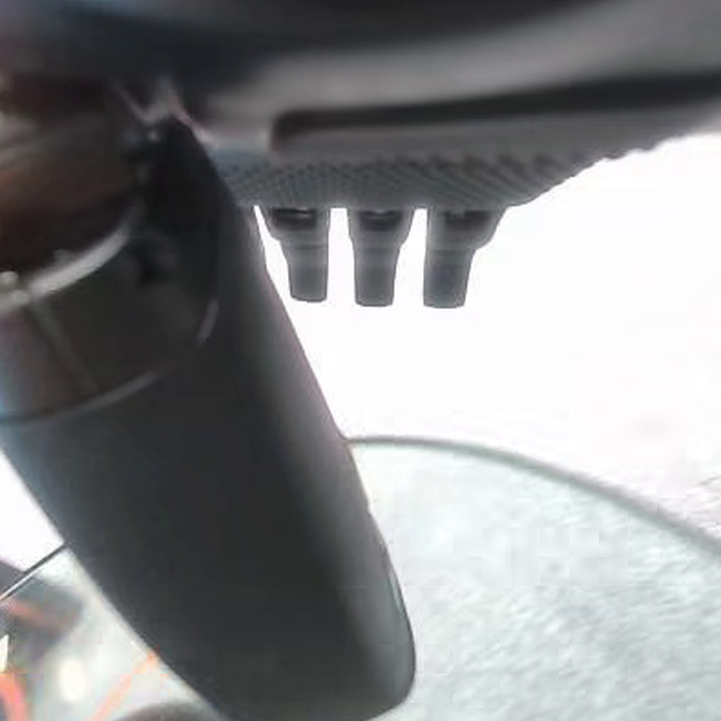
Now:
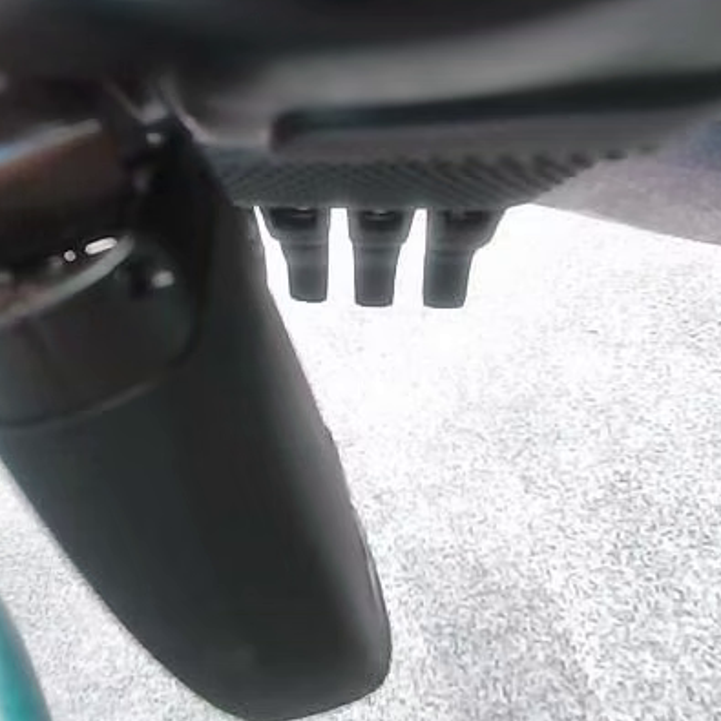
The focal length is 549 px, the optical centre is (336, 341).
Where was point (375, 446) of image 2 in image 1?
[694, 409]
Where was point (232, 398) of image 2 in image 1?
on the gripper
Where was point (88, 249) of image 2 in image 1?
moved
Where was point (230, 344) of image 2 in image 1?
on the gripper
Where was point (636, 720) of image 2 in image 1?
out of view
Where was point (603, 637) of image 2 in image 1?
out of view
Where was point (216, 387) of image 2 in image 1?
on the gripper
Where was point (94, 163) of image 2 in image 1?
on the gripper
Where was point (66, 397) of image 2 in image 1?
on the gripper
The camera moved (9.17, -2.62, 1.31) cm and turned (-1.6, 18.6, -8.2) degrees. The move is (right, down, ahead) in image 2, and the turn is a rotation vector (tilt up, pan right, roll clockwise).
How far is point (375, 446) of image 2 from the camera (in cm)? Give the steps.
Match in image 1: (694, 409)
Lens distortion: small
Corrected for the turn = (694, 409) rotated by (1.6, -18.6, 8.2) degrees = (468, 417)
Shift in x = 468 - 375 = 93 px
Pixels from centre = 468 - 336 = 132 px
Depth = (focal length * move right - pixels from centre * move ahead) / shift = (549 * 9.17 - 132 * 1.31) / 93 = (5034.33 - 172.92) / 93 = 4861.41 / 93 = 52.3 cm
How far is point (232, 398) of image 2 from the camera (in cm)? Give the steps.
Match in image 1: it moves with the camera, so can't triangulate
Depth by eye: about 6.5 cm
